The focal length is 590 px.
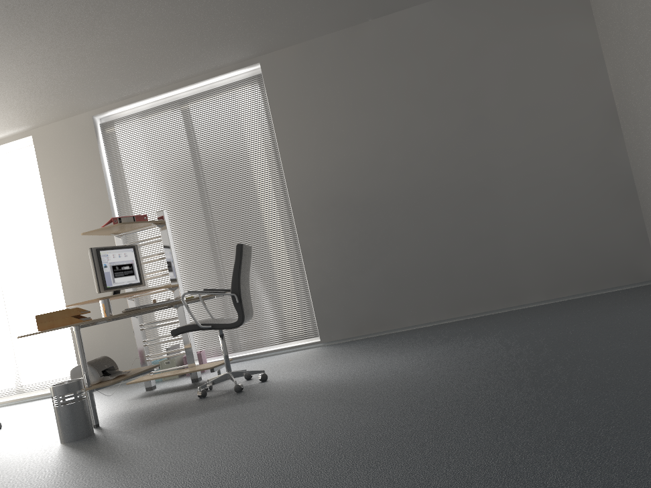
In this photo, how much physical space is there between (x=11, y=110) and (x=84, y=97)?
0.73m

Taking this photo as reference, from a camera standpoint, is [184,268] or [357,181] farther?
[184,268]

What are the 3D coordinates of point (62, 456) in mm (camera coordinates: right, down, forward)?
(-1510, 1219, 3413)

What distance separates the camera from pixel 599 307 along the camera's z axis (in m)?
4.52

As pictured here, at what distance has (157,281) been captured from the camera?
6409mm

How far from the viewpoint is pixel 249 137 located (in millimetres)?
6142

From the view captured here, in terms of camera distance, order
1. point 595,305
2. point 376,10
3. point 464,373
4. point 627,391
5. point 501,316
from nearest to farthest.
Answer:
point 627,391 → point 464,373 → point 595,305 → point 501,316 → point 376,10

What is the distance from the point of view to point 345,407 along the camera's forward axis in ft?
10.1

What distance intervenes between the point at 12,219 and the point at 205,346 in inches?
110

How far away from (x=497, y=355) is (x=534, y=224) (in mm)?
2215

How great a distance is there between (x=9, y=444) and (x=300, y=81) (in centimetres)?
402

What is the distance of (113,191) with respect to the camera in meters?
6.53

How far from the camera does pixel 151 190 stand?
21.1ft

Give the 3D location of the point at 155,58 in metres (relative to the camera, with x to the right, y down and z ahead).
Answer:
(-1.59, -1.73, 5.54)

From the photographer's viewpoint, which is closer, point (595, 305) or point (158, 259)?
point (595, 305)

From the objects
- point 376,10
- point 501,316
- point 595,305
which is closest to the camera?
point 595,305

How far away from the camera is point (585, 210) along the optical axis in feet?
17.4

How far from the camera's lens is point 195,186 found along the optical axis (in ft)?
20.7

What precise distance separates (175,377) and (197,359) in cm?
70

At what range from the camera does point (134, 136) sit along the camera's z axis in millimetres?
6469

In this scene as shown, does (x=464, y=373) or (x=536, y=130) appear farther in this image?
(x=536, y=130)

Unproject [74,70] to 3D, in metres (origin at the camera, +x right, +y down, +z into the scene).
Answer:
(-2.28, -1.58, 5.40)

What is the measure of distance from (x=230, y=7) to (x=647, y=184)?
3697 mm
